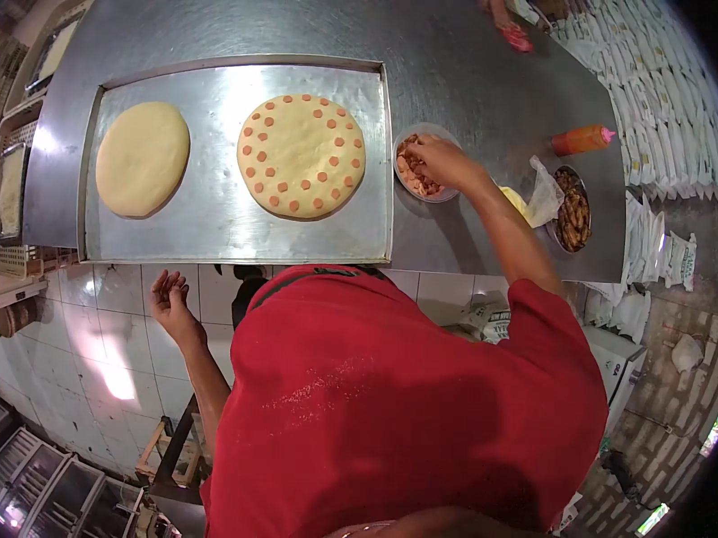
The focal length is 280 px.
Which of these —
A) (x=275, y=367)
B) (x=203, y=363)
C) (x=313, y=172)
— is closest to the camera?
(x=275, y=367)

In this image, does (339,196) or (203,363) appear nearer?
(203,363)

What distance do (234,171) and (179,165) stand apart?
0.380 ft

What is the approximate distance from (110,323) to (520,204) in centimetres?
204.1

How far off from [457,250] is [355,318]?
15.79 inches

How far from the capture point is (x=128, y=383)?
1.243 m

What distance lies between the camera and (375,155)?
53.1 centimetres

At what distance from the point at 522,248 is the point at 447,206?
0.235 m

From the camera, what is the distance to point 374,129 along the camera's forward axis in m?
0.524

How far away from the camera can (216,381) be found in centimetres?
39.9

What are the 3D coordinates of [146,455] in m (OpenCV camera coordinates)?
(-1.187, 1.116, 0.959)

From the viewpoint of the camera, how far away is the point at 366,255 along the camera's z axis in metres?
0.551

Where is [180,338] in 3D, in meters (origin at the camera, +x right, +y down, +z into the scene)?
(-0.291, 0.118, 0.378)

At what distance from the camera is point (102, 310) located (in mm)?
1113

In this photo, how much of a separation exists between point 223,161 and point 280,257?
22.4 centimetres

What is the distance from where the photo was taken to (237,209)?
0.488 m

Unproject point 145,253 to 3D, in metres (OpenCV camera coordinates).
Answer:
(-0.427, -0.029, 0.434)

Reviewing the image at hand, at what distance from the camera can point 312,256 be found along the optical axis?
0.527 metres

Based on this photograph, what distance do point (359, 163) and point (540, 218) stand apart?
45.5 cm

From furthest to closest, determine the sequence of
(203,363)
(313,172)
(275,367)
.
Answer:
1. (313,172)
2. (203,363)
3. (275,367)

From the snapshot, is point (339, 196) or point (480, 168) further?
point (339, 196)

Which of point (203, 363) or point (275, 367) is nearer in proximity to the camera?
point (275, 367)

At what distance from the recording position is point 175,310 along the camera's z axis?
381 millimetres
